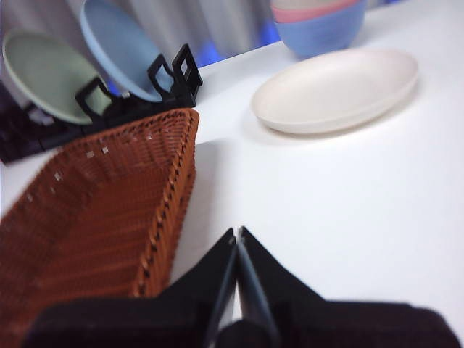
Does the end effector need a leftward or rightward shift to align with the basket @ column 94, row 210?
left

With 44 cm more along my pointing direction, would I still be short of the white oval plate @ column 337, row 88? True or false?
False

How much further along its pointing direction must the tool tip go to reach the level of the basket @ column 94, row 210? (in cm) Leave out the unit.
24.6

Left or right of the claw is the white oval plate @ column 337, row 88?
right

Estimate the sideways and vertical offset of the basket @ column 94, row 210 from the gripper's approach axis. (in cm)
left: 17.2; down: 11.2

